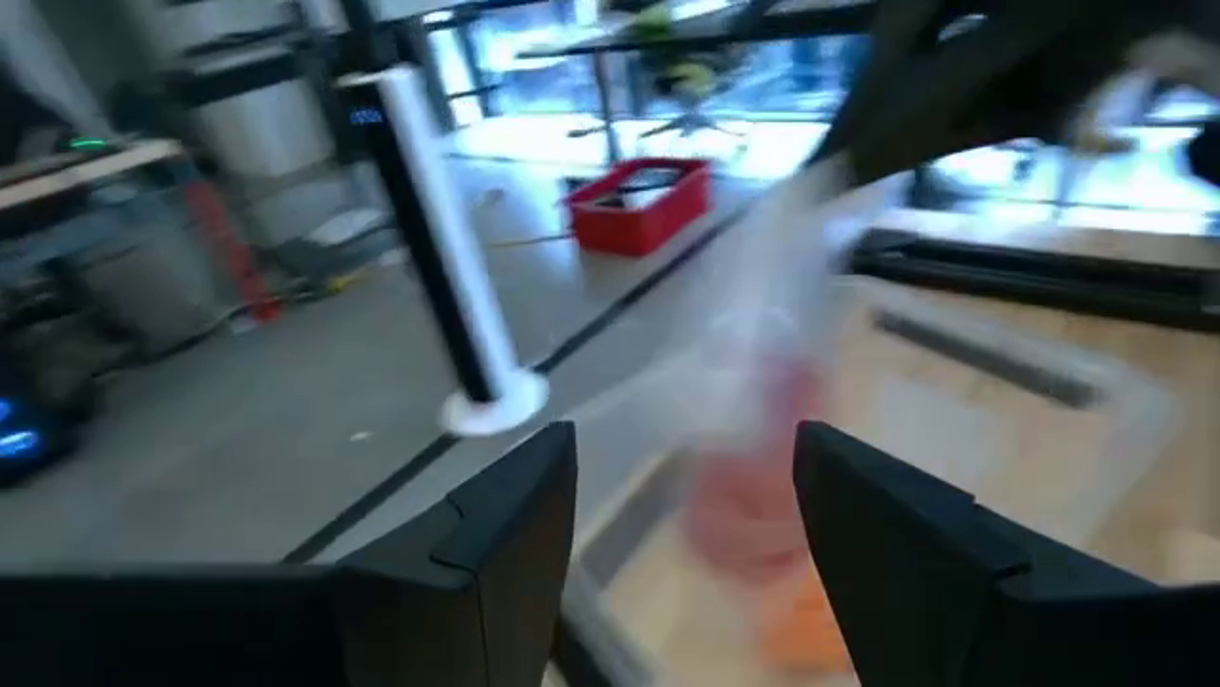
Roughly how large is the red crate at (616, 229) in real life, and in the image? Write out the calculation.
Physical span ≈ 64.7 cm
Edge pixels: (578, 242), (707, 164)
Span in pixels = √((707 − 578)² + (242 − 164)²) = 151 px
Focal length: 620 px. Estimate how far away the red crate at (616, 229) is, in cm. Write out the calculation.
Distance = focal length × physical span / span in pixels = 620 × 64.7 / 151 = 265.7 cm
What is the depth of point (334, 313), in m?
2.65
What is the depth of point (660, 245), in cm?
251.1
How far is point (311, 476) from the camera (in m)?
1.75
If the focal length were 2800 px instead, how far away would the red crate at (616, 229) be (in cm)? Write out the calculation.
Distance = focal length × physical span / span in pixels = 2800 × 64.7 / 151 = 1199.7 cm
